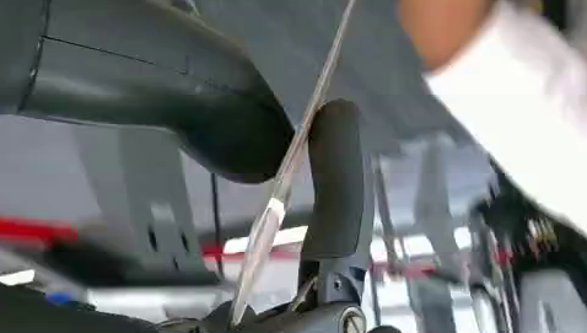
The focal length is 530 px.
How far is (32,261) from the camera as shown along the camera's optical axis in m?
1.009

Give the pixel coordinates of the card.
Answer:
(294, 152)

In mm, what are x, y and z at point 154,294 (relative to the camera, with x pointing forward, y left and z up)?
(1011, 270, -248)

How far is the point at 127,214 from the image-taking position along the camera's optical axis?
103.3 cm

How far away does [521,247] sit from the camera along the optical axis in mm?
1799

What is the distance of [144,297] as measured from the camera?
3.221 ft

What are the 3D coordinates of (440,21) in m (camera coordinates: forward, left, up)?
(0.586, -0.158, 0.154)

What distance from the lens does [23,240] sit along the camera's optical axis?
43.14 inches

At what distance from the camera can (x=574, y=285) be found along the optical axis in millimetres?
1610

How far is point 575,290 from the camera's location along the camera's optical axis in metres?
1.605

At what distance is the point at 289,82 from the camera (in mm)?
2672
